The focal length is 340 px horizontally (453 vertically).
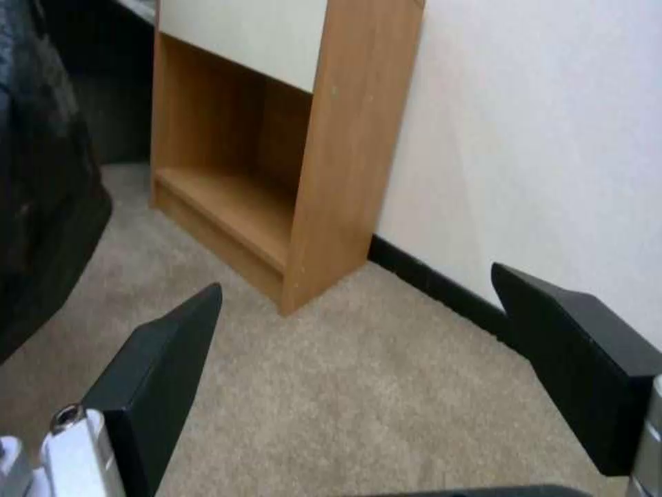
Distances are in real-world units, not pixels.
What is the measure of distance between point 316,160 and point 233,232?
0.198 m

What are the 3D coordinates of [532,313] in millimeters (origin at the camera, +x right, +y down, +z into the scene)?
(62, 15, 103)

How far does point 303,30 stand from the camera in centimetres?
46.9

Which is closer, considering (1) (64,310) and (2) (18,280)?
(2) (18,280)

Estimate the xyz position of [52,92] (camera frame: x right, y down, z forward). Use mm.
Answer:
(-174, -72, 210)

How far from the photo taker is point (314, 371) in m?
0.496

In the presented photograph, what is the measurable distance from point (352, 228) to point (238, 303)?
251 mm

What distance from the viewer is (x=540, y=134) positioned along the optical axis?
61.3cm

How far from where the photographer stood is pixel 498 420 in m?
0.518

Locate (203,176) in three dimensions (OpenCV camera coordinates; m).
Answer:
(-0.285, -0.117, 0.763)

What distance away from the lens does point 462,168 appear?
0.694 meters

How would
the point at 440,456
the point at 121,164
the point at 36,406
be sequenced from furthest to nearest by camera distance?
the point at 121,164 > the point at 440,456 > the point at 36,406

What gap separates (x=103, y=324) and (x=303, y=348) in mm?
278

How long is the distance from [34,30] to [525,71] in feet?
2.241

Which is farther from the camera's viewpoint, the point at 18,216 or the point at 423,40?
the point at 423,40

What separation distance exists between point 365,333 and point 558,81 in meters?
0.471

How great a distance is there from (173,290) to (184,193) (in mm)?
188

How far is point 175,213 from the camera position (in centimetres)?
71.2

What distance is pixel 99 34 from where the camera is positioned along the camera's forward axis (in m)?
0.648

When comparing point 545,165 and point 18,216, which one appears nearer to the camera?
point 18,216

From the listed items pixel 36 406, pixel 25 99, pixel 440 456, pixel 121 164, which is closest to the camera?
pixel 25 99

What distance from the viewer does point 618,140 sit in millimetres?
556

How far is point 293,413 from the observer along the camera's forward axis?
43.1 cm
